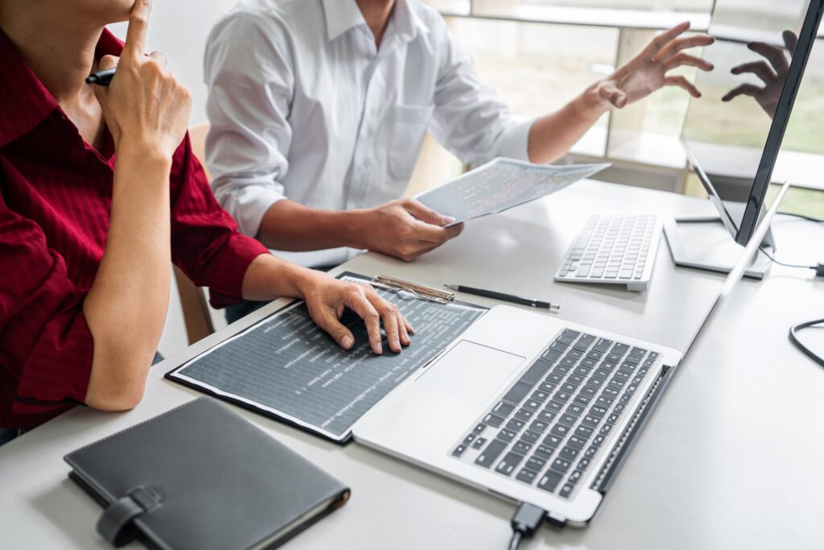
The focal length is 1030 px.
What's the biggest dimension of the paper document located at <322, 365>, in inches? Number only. 13
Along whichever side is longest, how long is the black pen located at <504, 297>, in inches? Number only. 6
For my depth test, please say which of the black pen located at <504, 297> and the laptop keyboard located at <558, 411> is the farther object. black pen
